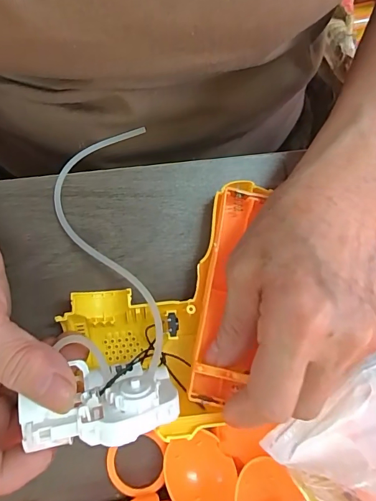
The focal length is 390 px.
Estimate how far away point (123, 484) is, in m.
0.21
